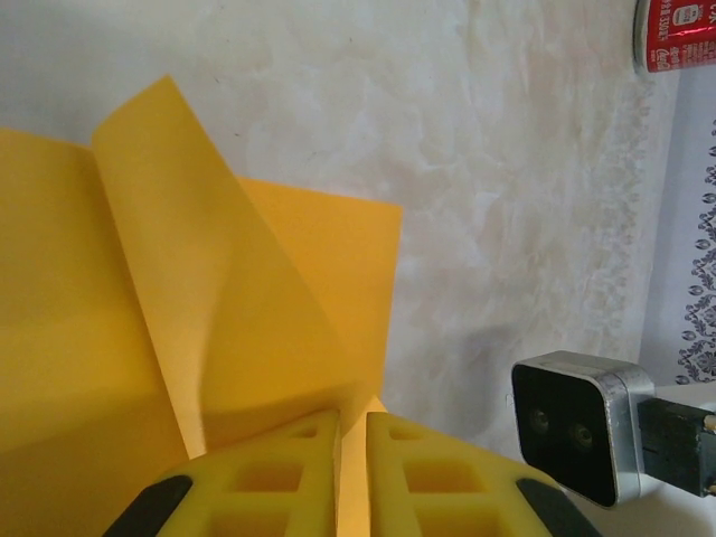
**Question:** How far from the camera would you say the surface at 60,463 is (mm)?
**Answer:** 66 mm.

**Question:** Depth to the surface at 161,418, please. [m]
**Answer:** 0.077 m.

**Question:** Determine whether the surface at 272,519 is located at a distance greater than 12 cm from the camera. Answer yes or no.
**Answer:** No.

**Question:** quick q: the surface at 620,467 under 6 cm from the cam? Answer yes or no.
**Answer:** No.

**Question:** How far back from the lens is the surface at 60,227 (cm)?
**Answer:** 6.3 cm.

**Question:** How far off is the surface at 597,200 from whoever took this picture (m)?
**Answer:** 0.300 m.

